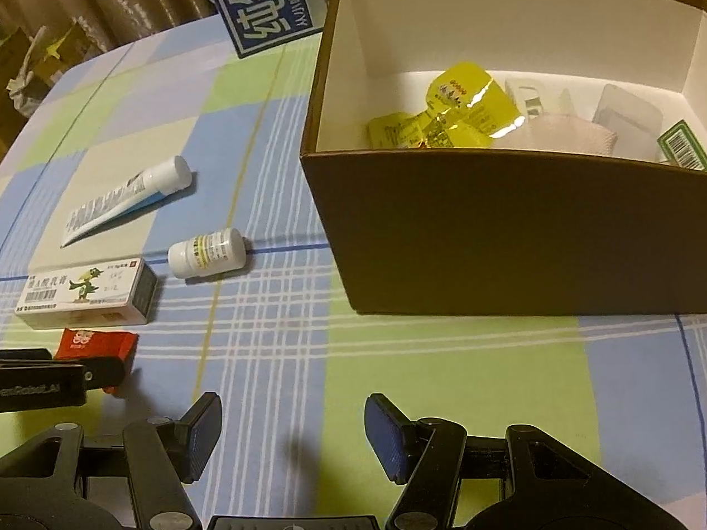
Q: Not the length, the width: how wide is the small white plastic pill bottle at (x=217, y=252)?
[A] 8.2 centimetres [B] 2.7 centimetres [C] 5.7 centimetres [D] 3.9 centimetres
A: B
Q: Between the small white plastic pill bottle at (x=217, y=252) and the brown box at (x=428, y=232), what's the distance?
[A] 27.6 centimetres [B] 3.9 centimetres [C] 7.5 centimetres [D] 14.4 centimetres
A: D
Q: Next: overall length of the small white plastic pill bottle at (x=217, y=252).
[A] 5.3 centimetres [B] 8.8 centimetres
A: A
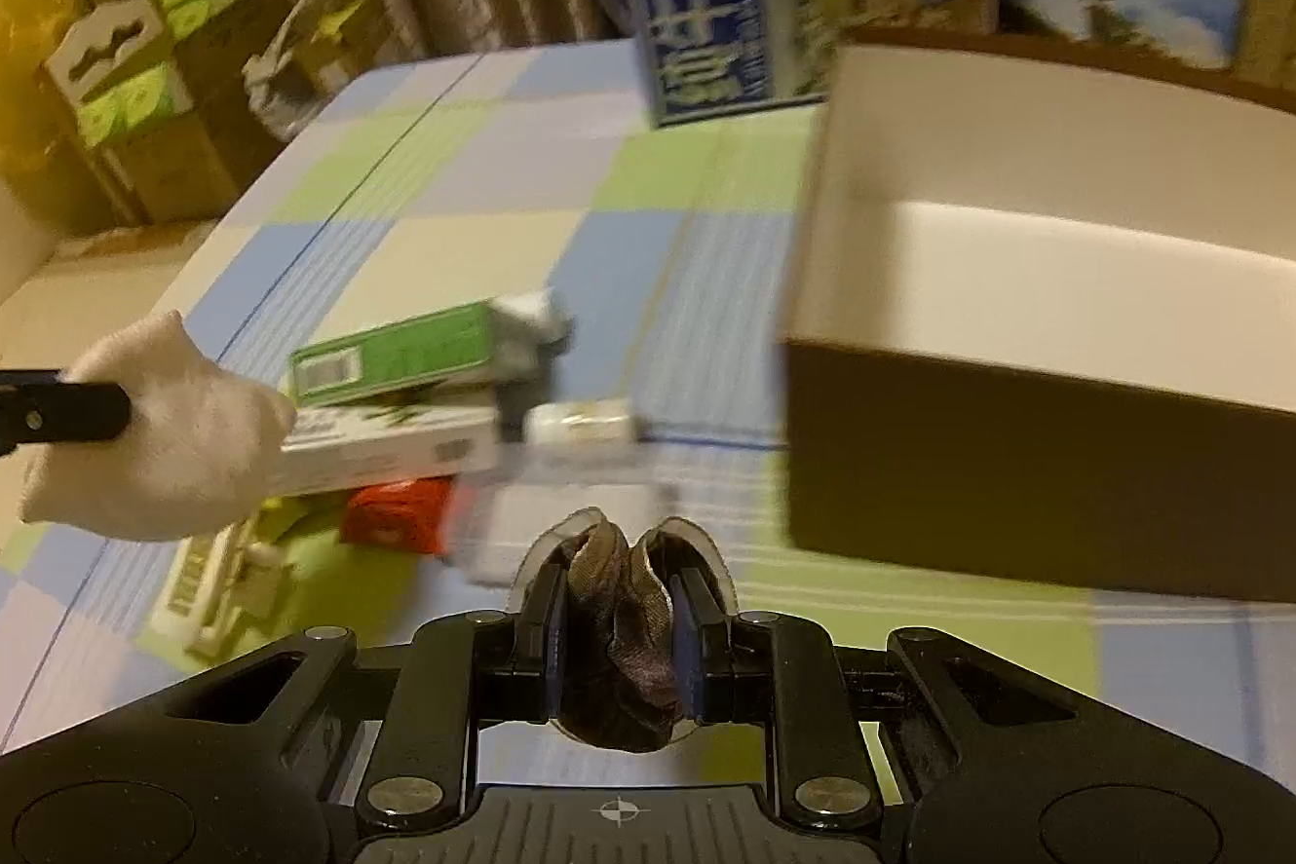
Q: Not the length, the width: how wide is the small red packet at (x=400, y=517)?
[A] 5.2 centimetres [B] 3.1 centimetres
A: B
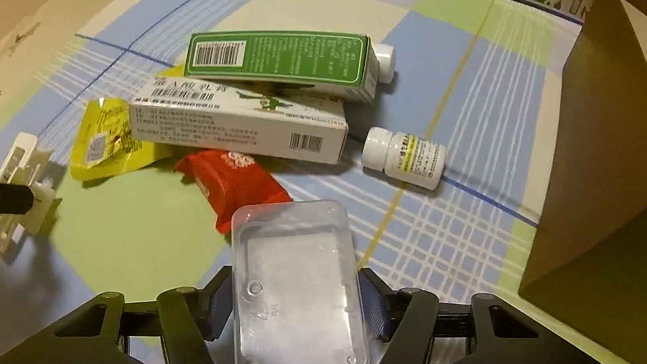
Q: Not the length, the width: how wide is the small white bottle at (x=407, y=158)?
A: 2.7 centimetres
